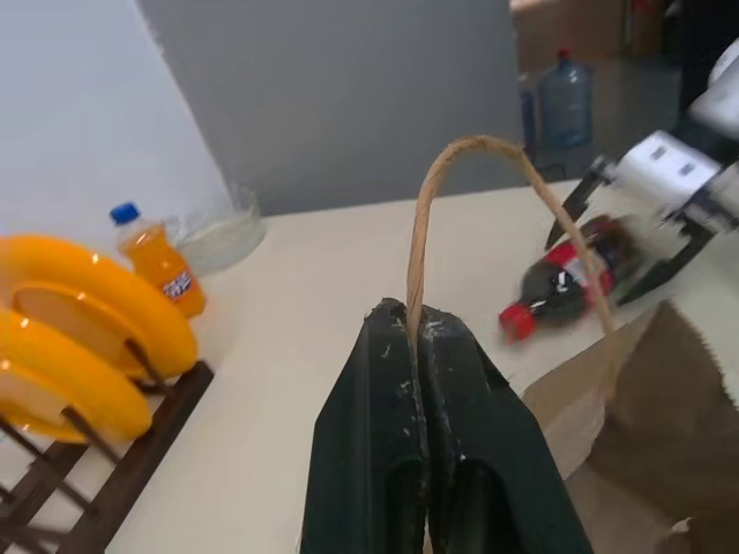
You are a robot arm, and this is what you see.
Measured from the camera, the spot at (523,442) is 0.061 m away.
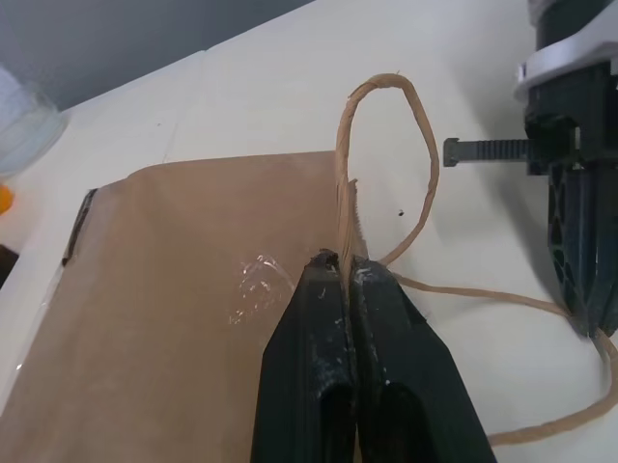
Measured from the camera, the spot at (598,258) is 0.136 m away.
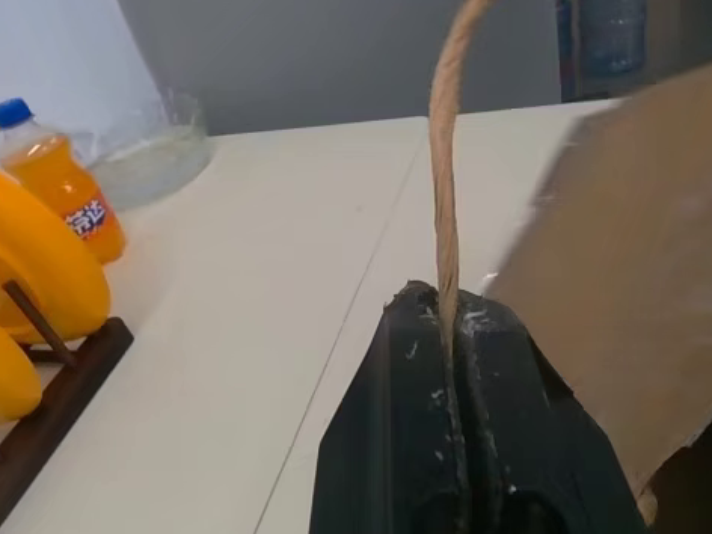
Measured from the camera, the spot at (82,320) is 0.403 m away.
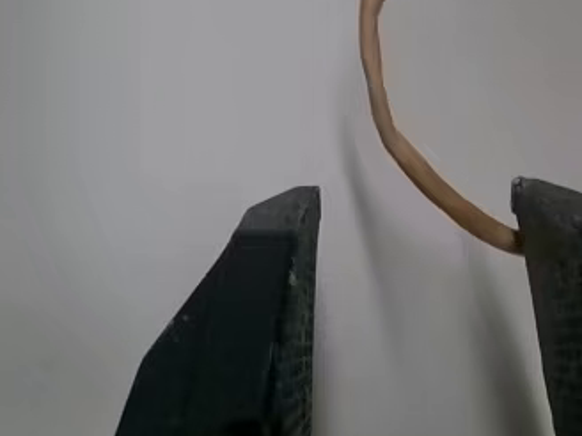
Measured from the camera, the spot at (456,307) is 0.127 m away.
